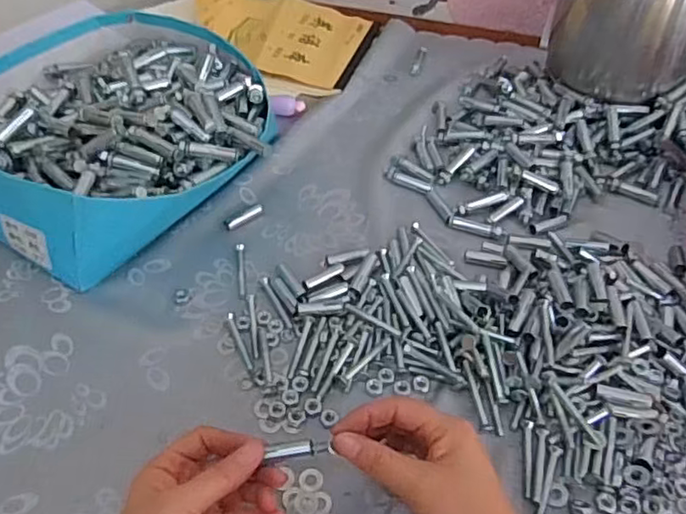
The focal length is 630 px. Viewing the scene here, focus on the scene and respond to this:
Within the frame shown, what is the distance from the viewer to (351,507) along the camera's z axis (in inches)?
16.67

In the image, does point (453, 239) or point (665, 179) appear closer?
point (453, 239)

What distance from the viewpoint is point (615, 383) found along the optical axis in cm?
49.5

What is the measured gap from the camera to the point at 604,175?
66.4 cm

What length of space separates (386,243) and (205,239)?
16.9cm

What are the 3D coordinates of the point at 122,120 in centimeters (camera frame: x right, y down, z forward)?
(-18.9, -11.7, 53.6)

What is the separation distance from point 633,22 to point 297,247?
1.426ft

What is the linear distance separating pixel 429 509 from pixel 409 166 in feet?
1.256

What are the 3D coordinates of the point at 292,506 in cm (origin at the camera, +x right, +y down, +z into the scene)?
(-3.4, 16.9, 42.2)

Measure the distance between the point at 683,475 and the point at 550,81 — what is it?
47.3cm

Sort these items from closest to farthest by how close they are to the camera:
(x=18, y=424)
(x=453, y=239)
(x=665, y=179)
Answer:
(x=18, y=424) < (x=453, y=239) < (x=665, y=179)

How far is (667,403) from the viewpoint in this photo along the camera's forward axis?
1.566 ft

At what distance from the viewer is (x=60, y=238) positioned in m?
0.504

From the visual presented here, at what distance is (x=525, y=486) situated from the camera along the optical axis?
439mm

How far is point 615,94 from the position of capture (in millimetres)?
704

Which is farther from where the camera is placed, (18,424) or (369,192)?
(369,192)

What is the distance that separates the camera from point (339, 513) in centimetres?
42.0

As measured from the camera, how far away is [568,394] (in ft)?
1.535

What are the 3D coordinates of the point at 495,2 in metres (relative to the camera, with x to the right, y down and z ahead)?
(0.206, -0.344, 0.844)

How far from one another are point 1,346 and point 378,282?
1.015ft

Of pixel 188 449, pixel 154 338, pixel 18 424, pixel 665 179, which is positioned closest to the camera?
pixel 188 449

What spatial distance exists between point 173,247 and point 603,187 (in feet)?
1.424

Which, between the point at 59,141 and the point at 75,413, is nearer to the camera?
the point at 75,413
